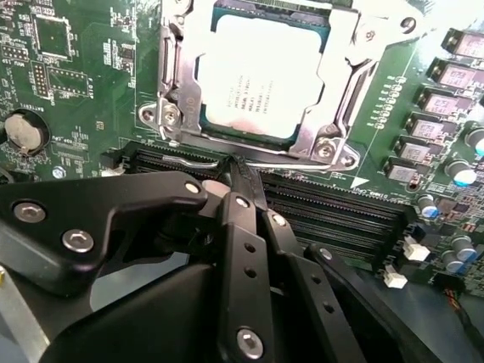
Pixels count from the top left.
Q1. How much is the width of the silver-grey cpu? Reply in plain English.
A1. It's about 4.9 centimetres across.

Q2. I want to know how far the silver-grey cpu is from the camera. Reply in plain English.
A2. I'd estimate 13.3 centimetres.

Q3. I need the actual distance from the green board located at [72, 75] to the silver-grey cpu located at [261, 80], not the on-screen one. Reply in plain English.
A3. Straight line: 8.9 centimetres.

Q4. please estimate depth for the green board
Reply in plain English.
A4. 15.7 centimetres from the camera.

